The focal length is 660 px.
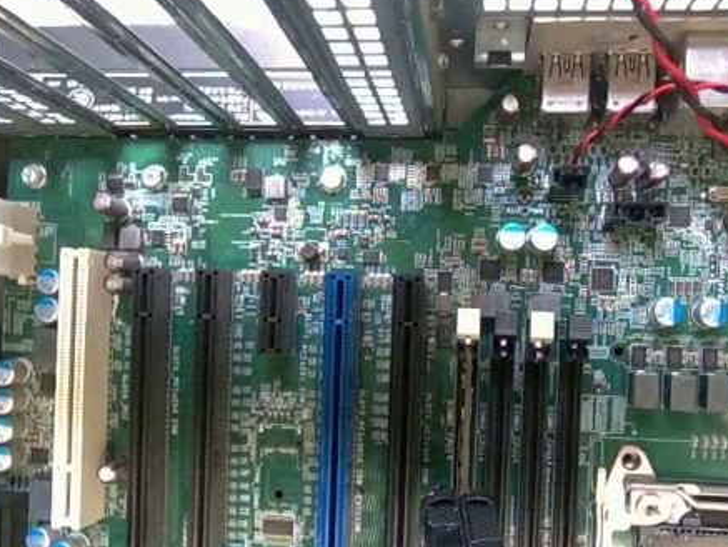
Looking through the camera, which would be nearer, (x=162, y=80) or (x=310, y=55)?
(x=310, y=55)

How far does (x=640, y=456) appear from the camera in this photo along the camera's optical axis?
0.185 meters

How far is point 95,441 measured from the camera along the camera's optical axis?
0.206m

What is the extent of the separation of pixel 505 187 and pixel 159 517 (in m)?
0.150

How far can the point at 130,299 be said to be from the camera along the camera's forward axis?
215mm

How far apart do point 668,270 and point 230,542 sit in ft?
0.524

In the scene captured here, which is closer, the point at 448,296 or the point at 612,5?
the point at 612,5

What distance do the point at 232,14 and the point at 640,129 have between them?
0.123 meters

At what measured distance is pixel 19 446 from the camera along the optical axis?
21.5cm

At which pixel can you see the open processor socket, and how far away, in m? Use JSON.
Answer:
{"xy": [723, 537], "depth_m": 0.178}

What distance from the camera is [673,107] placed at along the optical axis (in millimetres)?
176

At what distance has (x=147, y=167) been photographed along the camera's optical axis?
0.219 metres

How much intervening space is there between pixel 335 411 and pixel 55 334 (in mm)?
94

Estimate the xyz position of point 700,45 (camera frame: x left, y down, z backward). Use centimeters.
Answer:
(-8.6, -5.8, -16.7)

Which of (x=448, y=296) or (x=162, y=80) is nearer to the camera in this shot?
(x=162, y=80)

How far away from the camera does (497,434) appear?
0.626 ft

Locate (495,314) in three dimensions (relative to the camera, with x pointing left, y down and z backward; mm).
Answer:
(-36, 11, -179)

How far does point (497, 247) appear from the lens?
19.9cm
